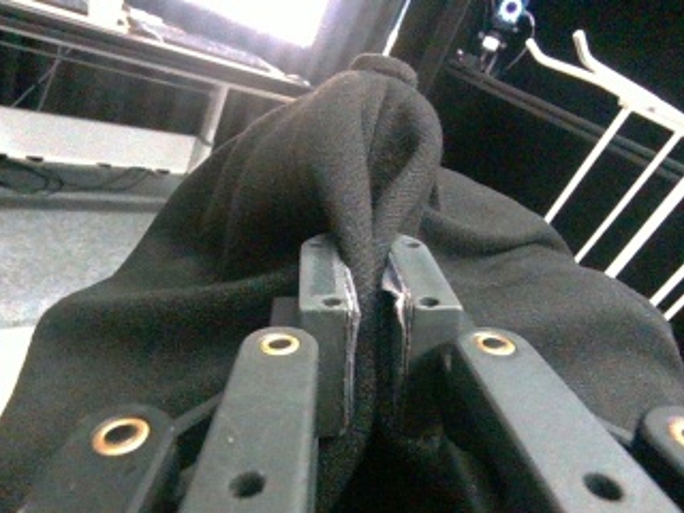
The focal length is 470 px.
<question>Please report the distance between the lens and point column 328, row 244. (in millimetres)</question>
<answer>The depth is 109 millimetres.</answer>
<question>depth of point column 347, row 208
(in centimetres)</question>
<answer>10.1 centimetres or so.</answer>
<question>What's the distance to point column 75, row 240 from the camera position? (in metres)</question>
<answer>1.559 metres, roughly.</answer>
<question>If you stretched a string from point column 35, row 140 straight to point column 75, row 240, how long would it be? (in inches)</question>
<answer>I get 13.8 inches.</answer>
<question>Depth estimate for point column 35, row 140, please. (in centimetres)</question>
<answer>I'd estimate 144.1 centimetres.</answer>
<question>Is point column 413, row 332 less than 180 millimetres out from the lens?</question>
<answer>Yes</answer>
